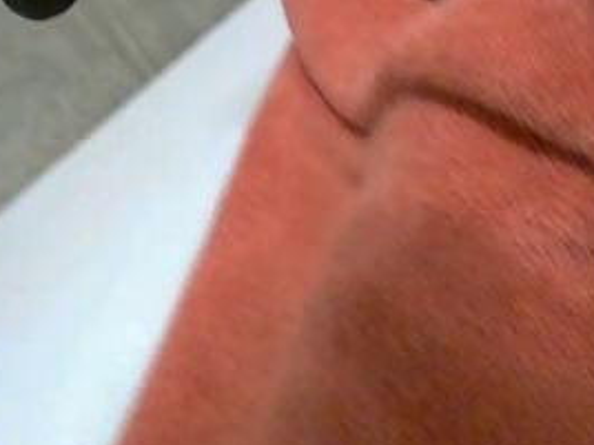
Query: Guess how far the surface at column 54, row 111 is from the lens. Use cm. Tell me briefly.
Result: Close to 65.4 cm.
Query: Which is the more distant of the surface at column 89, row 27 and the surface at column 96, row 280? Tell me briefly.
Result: The farther one is the surface at column 89, row 27.
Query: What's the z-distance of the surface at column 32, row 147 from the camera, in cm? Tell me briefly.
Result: 65.2 cm, roughly.
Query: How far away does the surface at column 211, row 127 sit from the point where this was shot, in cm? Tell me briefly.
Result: I'd estimate 59.8 cm.
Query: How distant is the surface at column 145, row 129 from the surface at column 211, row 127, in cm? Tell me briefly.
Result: About 6.4 cm.
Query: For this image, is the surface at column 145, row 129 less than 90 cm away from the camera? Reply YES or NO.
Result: YES.
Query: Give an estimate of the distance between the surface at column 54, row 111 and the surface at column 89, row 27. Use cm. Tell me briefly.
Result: roughly 6.9 cm
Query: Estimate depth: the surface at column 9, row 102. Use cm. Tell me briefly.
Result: 63.5 cm or so.
